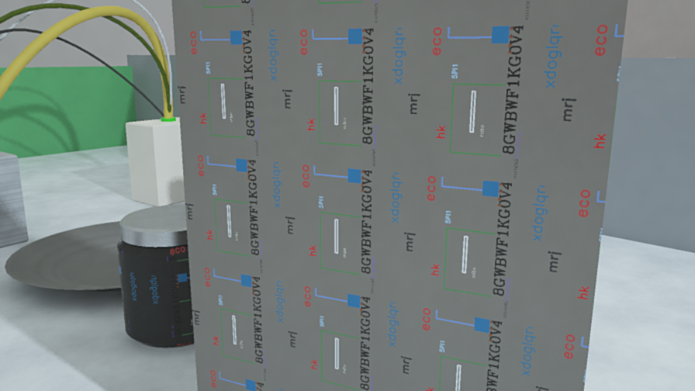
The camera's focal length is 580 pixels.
The range from the camera to the jar seen at (156,276) is 42.9 centimetres.
The depth of the spot at pixel (133,302) is 44.1 centimetres.
Looking through the camera, the spot at pixel (173,136) is about 86.0 centimetres away.
The spot at pixel (323,23) appears at a camera distance of 24.0 centimetres.
From the viewpoint of this photo, the spot at pixel (322,373) is 28.0 centimetres away.
The camera sees the spot at pixel (120,342) at a depth of 45.8 centimetres.
The distance from the camera to the spot at pixel (611,22) is 19.7 centimetres.
